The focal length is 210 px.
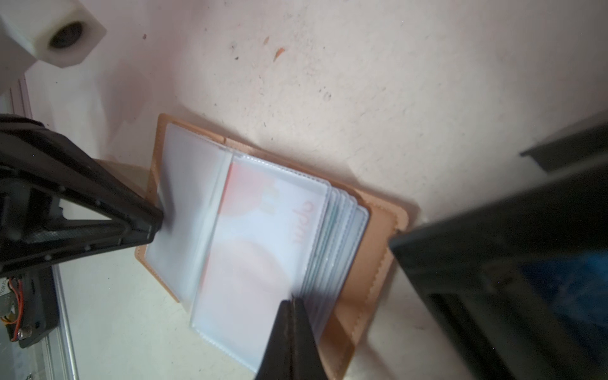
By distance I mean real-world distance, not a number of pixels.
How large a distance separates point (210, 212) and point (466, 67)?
0.13 metres

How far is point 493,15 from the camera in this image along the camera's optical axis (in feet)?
0.26

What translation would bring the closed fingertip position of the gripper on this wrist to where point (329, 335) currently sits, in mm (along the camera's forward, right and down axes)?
(4, 18, 13)

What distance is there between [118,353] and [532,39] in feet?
0.97

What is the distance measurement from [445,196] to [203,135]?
132mm

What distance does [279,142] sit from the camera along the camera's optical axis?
0.368 feet

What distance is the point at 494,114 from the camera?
0.253ft

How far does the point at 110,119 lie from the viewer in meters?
0.19

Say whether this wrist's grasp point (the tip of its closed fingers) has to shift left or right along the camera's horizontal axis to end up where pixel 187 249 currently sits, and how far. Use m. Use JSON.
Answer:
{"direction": "left", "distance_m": 0.062}

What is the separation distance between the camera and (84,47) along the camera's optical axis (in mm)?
117

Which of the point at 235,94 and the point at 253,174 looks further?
the point at 235,94

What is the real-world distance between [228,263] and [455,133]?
115mm

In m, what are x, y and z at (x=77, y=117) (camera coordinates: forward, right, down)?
(0.213, -0.216, -0.068)

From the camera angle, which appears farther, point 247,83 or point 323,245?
point 247,83

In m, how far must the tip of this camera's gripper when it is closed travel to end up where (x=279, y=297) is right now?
0.009

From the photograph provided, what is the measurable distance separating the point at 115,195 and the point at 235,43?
0.11 metres

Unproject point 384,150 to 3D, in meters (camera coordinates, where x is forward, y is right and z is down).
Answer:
(0.091, 0.039, -0.016)

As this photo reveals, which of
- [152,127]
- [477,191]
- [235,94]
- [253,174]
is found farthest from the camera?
[152,127]

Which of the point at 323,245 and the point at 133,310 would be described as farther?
the point at 133,310

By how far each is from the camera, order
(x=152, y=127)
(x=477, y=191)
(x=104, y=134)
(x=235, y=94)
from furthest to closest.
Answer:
(x=104, y=134) → (x=152, y=127) → (x=235, y=94) → (x=477, y=191)

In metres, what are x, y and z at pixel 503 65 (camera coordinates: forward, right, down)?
(0.077, 0.076, -0.042)

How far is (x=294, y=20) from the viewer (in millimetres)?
112

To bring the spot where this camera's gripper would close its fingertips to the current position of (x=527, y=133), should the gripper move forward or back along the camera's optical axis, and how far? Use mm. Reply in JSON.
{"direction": "back", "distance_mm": 21}

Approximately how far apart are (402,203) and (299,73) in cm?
7.7

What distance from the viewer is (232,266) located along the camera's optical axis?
0.363 feet

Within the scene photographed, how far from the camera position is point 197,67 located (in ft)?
0.46

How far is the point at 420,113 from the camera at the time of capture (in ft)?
0.28
